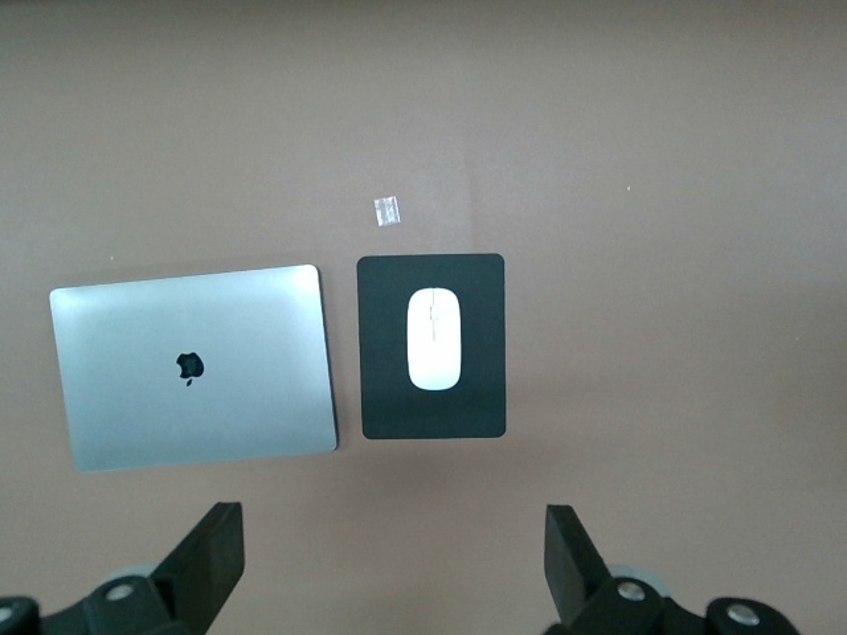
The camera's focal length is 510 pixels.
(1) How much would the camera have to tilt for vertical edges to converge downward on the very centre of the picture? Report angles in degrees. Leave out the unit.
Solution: 5
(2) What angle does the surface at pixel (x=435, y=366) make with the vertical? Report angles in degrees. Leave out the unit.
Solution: 90
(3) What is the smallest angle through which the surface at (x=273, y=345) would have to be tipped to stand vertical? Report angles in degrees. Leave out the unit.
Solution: 90
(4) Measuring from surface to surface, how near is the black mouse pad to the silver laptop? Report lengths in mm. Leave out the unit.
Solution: 29
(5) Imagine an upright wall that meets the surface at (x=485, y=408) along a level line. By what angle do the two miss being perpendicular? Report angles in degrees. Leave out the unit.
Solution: 0
